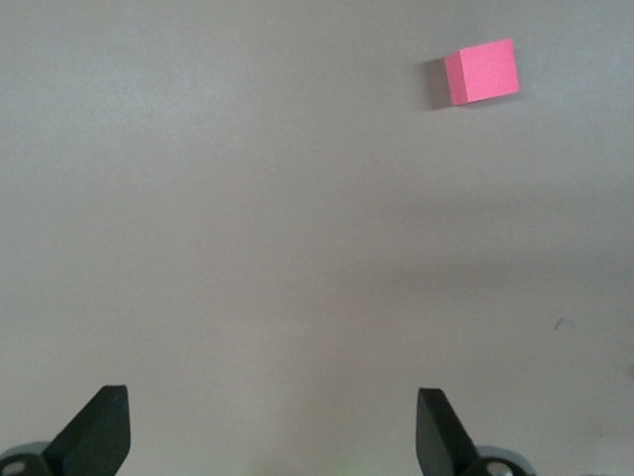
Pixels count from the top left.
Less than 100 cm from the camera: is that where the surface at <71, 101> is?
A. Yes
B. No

A

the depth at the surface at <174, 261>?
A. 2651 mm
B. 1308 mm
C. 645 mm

C

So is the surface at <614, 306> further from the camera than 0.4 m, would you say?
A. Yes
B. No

A

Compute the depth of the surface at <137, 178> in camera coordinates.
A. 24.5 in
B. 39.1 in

A

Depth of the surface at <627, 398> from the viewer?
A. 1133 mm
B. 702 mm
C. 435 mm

B

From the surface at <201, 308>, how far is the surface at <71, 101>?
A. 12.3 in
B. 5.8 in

A

